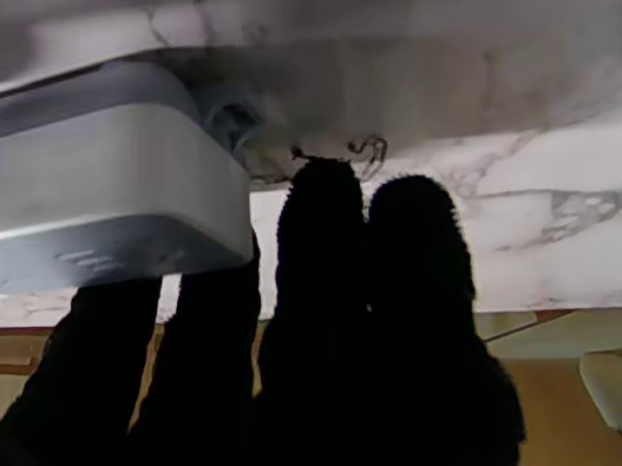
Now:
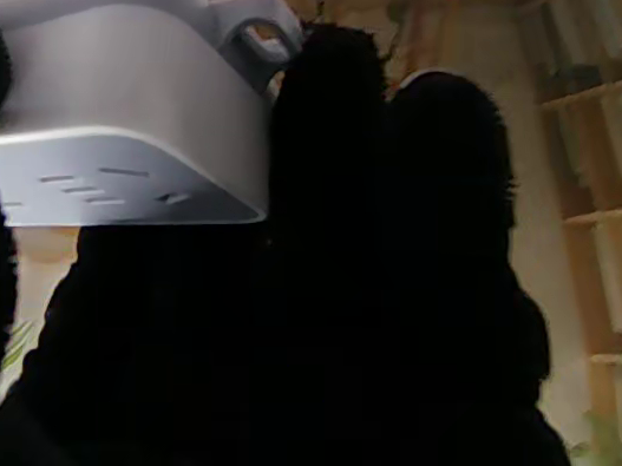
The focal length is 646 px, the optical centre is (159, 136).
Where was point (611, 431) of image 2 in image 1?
out of view
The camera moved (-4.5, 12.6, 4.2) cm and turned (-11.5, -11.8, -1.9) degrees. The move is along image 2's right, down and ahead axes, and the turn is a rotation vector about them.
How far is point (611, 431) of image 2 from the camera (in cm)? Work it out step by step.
Match in image 1: out of view, so can't triangulate
Estimated depth ≈ 46.4 cm
